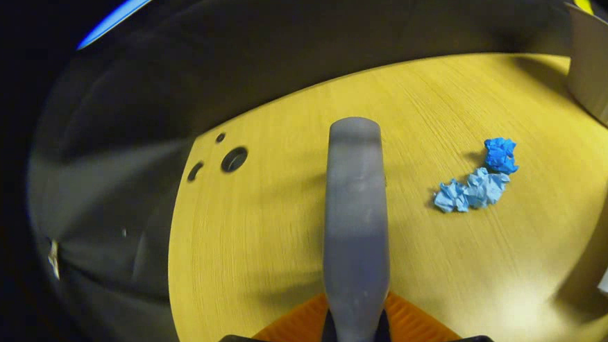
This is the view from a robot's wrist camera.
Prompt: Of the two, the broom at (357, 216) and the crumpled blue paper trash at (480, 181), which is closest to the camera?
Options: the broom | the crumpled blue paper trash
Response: the broom

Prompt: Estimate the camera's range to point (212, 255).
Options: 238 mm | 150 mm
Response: 238 mm

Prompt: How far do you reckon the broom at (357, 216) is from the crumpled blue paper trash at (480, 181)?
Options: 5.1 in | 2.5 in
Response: 5.1 in

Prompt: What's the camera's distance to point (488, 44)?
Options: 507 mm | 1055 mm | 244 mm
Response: 244 mm

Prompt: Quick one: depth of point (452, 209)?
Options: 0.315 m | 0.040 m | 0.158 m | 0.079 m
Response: 0.158 m

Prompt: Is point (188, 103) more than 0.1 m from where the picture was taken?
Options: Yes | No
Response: Yes

